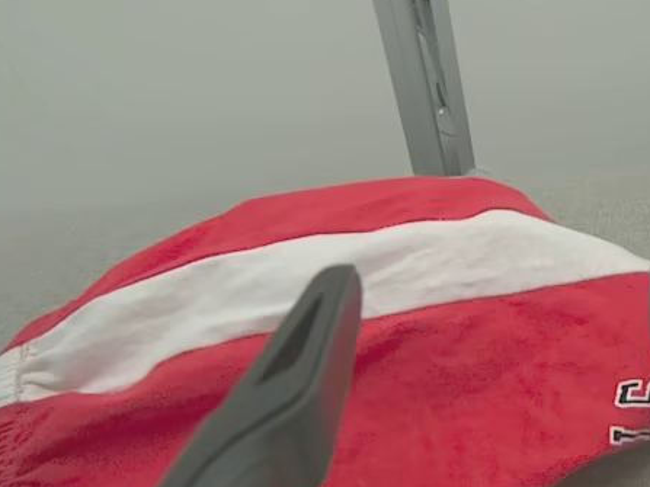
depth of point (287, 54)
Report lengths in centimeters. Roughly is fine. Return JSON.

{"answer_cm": 78}

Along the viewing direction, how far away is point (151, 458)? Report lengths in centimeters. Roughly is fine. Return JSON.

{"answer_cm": 24}

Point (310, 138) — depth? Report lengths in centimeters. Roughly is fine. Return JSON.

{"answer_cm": 82}

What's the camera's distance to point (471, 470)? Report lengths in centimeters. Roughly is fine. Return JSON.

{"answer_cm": 21}

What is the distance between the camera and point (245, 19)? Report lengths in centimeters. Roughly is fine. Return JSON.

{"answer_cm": 78}

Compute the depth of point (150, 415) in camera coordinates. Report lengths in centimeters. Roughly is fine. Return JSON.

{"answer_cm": 25}

